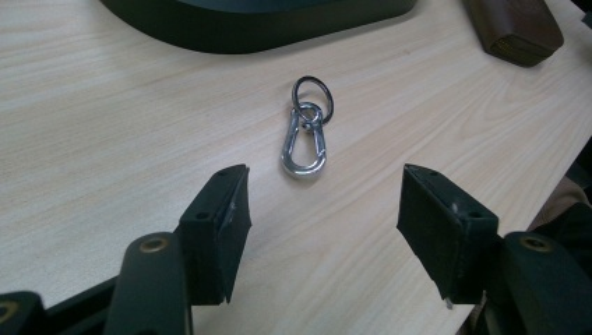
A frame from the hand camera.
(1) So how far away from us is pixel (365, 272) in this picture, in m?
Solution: Somewhere near 0.148 metres.
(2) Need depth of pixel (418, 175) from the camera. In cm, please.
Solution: It's 9.1 centimetres away.
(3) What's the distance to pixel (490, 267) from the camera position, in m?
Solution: 0.070 metres from the camera.
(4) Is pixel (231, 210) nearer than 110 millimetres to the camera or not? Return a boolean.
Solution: True
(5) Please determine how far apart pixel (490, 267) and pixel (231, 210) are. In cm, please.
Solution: Estimated: 6.5 centimetres.
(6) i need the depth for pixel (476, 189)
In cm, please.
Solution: The depth is 19.8 centimetres.
